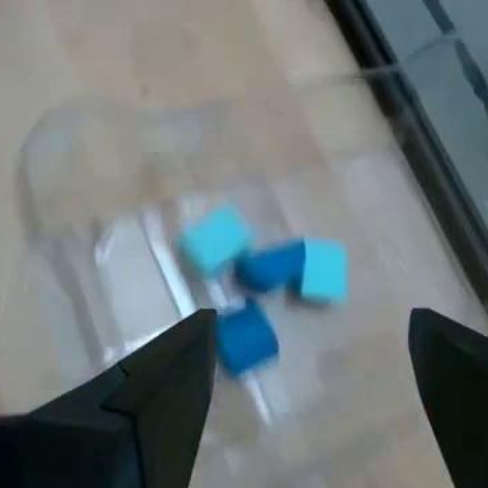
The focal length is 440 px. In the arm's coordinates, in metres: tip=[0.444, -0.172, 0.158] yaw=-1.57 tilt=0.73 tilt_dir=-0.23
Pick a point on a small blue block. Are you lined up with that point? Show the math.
Small blue block: at (244, 330)
Where the gripper would land if it went straight down: (234, 369)
Gap right in the picture ≈ 0.004 m
Gap up in the picture ≈ 0.021 m
Picture right, in the arm's axes = (cos(yaw), sin(yaw)) = (cos(-1.57), sin(-1.57)) = (0.001, -1.000)
Picture up, in the arm's axes = (-sin(yaw), cos(yaw)) = (1.000, 0.001)
Move = gap right · picture right + gap up · picture up = 0.004 · (0.001, -1.000) + 0.021 · (1.000, 0.001) = (0.021, -0.004) m
Target = tip + move = (0.444, -0.172) + (0.021, -0.004) = (0.465, -0.176) m
Distance to move = √(0.021² + (-0.004)²) = 0.021 m
Lined up (within 0.02 m)? 0.021 ≥ 0.02, so no
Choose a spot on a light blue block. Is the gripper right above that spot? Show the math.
Light blue block: at (326, 266)
Where the gripper would land if it went straight down: (234, 369)
Gap right in the picture ≈ 0.052 m
Gap up in the picture ≈ 0.062 m
Picture right, in the arm's axes = (cos(yaw), sin(yaw)) = (cos(-1.57), sin(-1.57)) = (0.001, -1.000)
Picture up, in the arm's axes = (-sin(yaw), cos(yaw)) = (1.000, 0.001)
Move = gap right · picture right + gap up · picture up = 0.052 · (0.001, -1.000) + 0.062 · (1.000, 0.001) = (0.062, -0.052) m
Target = tip + move = (0.444, -0.172) + (0.062, -0.052) = (0.506, -0.224) m
Distance to move = √(0.062² + (-0.052)²) = 0.081 m
Lined up (within 0.02 m)? 0.081 ≥ 0.02, so no
